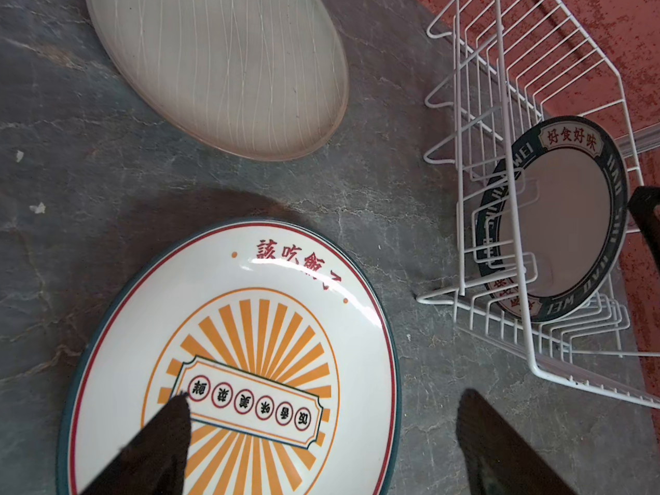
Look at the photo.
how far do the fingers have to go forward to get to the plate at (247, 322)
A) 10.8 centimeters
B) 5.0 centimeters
A) 10.8 centimeters
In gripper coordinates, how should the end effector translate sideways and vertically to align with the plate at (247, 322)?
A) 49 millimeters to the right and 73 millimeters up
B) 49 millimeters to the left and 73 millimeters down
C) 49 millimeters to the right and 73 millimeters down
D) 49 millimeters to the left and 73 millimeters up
B) 49 millimeters to the left and 73 millimeters down
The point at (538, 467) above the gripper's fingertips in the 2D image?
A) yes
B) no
B) no
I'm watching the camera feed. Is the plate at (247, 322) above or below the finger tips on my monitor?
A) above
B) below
A) above
